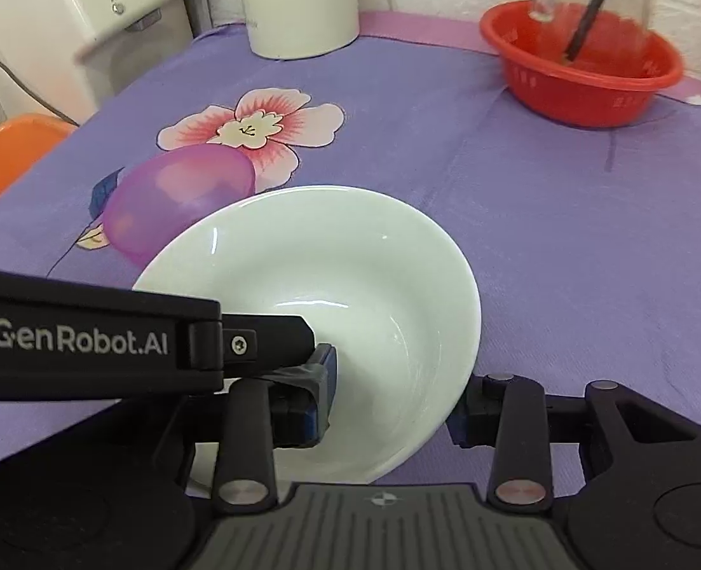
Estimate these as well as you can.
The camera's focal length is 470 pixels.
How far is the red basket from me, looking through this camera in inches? 10.9
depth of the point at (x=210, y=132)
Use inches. 14.9
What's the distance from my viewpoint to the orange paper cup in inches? not in the image
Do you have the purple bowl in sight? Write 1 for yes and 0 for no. 1
